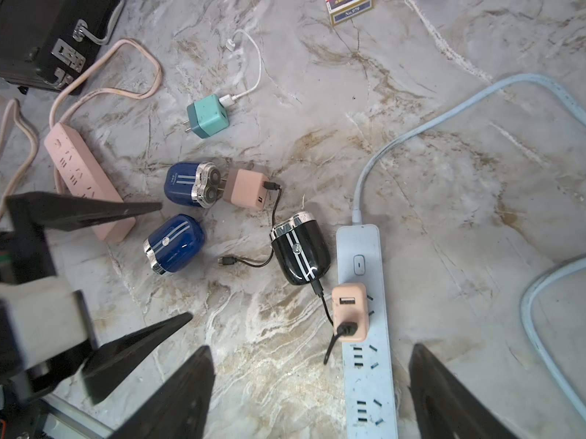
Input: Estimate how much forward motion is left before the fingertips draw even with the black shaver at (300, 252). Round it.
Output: roughly 15 centimetres
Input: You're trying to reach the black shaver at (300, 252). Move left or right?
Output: left
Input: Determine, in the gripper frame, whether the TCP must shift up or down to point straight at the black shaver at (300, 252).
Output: down
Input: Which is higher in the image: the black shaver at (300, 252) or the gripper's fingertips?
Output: the black shaver at (300, 252)
